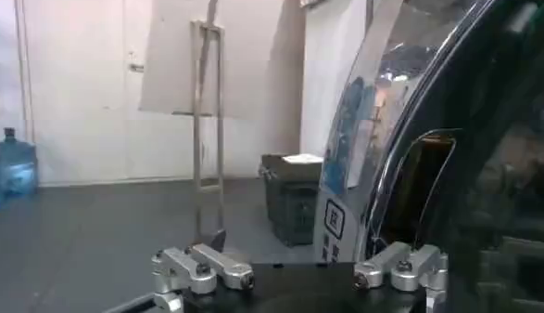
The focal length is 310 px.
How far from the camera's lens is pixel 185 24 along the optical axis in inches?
47.83

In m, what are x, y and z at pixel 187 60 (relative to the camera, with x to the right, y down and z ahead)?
(-0.349, -0.394, 1.288)

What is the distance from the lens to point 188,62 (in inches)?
50.98

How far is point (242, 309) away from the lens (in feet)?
0.38

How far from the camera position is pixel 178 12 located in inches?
46.27

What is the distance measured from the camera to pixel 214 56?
1.40m

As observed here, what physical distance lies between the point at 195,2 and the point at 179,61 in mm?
234

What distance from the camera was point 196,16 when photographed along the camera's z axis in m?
1.23

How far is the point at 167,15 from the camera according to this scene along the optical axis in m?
1.15

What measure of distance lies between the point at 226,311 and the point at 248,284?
15 mm

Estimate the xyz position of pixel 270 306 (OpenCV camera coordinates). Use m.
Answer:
(-0.001, 0.057, 0.116)

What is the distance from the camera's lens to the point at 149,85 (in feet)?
4.03

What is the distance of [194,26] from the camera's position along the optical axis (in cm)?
124.7

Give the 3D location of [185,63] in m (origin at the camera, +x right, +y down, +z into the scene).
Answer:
(-0.357, -0.383, 1.288)
